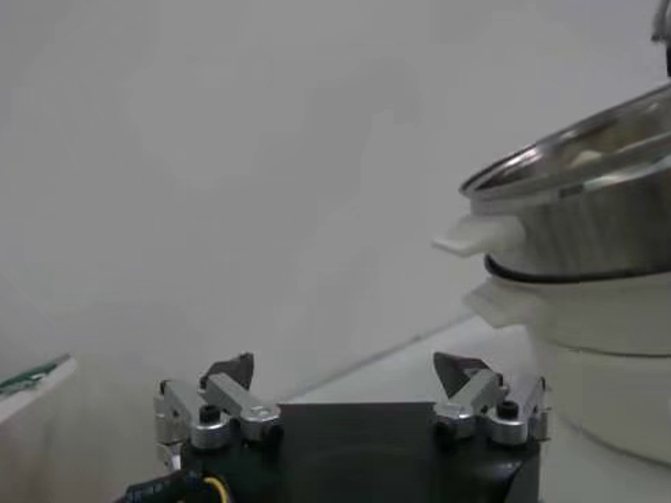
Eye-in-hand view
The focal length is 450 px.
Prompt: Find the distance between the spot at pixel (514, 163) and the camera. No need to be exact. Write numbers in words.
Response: Forty-six centimetres

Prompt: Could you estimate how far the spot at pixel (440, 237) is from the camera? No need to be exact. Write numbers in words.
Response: Thirty-seven centimetres

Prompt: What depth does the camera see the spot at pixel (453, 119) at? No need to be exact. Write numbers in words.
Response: Sixty-six centimetres

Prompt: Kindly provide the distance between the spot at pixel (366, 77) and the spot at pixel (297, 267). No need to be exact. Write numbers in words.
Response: Twenty-nine centimetres

